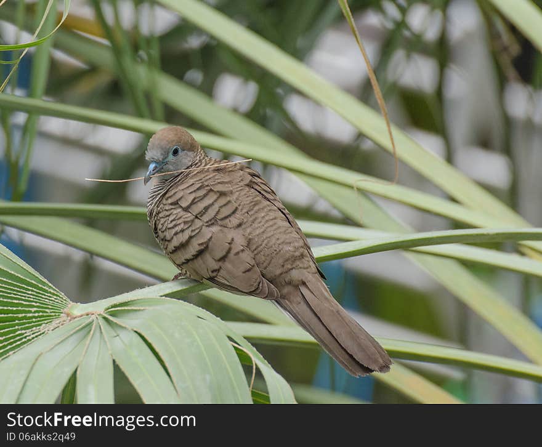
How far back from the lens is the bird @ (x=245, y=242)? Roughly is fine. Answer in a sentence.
The camera is separated from the bird @ (x=245, y=242) by 594 mm.
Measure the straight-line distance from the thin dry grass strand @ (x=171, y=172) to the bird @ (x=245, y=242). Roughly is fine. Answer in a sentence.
The Euclidean distance from the thin dry grass strand @ (x=171, y=172) to the bird @ (x=245, y=242) measures 82 mm.
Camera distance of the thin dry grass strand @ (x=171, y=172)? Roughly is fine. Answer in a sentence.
The depth of the thin dry grass strand @ (x=171, y=172) is 640 mm.
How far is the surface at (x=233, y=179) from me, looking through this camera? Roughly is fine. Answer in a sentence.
The distance from the camera to the surface at (x=233, y=179) is 634 mm.
